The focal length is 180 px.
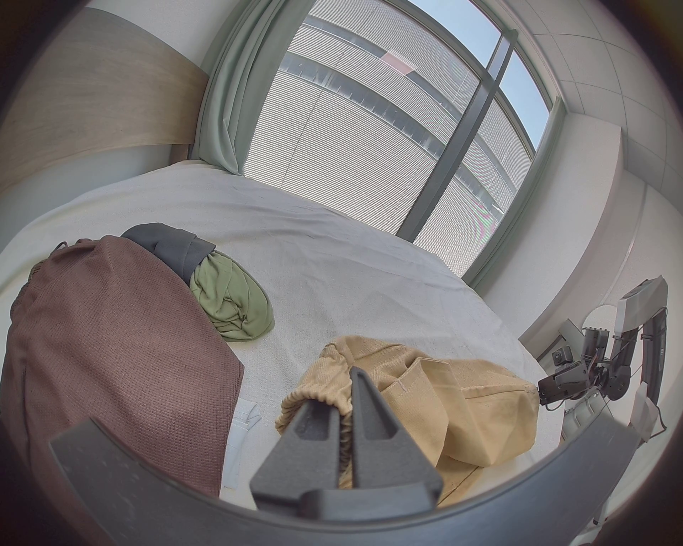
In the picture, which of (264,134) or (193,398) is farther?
(264,134)

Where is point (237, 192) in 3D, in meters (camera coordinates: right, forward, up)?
(-0.392, 0.607, 0.306)

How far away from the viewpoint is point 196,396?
114 mm

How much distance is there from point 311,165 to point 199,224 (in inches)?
36.08

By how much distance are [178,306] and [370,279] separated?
43.4 centimetres

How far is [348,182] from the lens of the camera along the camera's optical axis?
46.25 inches

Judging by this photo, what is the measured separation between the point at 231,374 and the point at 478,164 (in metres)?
1.927

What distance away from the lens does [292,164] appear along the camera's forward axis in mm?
1004

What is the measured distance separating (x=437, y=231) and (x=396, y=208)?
0.428 meters

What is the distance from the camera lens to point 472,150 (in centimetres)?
110.6

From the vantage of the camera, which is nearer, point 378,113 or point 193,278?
point 193,278

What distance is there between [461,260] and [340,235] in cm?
163.4

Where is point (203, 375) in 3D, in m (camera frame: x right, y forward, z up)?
(-0.127, 0.132, -0.095)

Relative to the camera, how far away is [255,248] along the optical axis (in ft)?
1.228

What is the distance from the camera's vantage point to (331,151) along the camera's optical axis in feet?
3.351

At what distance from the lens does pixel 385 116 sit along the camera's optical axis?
961 millimetres

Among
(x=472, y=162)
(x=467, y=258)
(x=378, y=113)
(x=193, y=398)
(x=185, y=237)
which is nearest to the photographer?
(x=193, y=398)

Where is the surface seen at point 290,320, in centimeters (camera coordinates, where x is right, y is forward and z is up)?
(-7.8, 27.0, -7.1)

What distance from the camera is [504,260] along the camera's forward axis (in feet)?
5.030

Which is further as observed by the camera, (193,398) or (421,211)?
(421,211)

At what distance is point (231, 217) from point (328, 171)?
2.854 feet

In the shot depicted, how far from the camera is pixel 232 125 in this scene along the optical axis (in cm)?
69.0

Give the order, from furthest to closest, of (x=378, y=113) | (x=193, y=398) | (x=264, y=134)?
(x=378, y=113) > (x=264, y=134) > (x=193, y=398)
